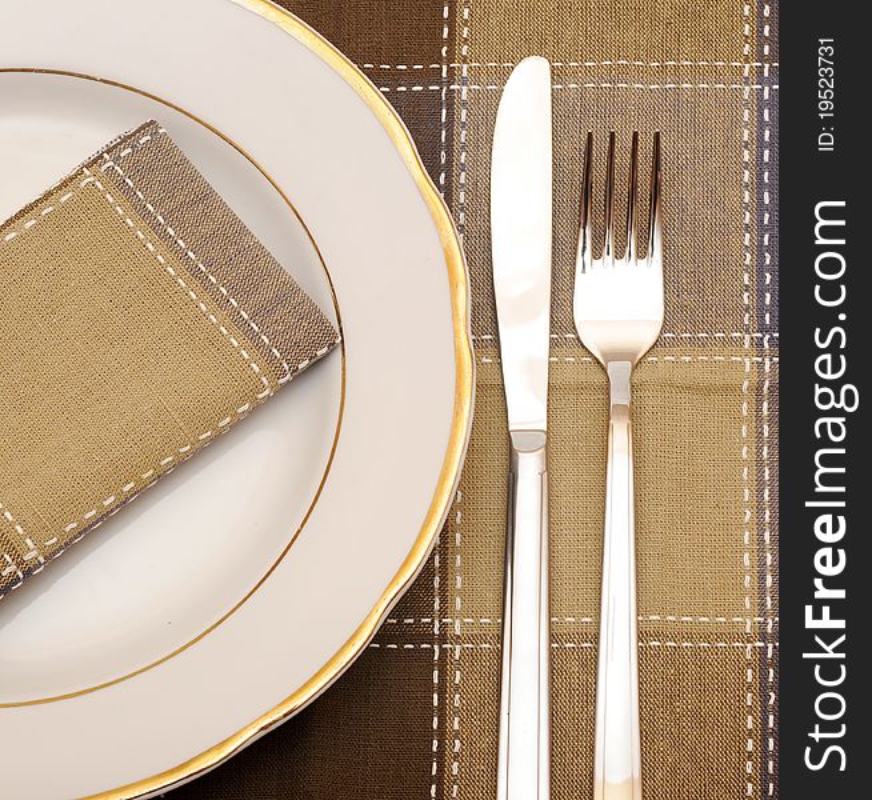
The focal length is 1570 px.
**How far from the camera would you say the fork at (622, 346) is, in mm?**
About 463mm from the camera.

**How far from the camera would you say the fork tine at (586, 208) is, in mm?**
About 460mm from the camera.

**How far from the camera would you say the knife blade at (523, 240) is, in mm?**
About 461mm from the camera.

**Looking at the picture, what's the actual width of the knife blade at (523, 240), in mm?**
Approximately 16mm.

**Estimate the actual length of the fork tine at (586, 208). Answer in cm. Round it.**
Around 4cm long.

